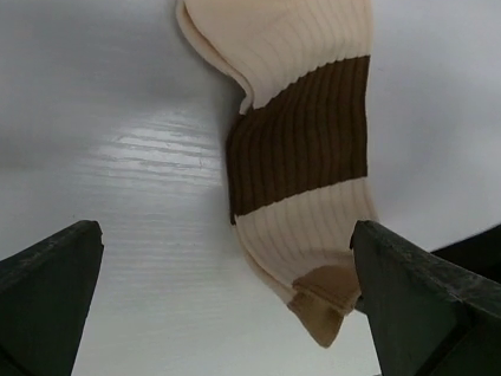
gripper to the cream sock at pixel (294, 30): go left or go right? Right.
By how much should the gripper move forward to bring its tips level with the cream sock at pixel (294, 30)? 0.092 m.
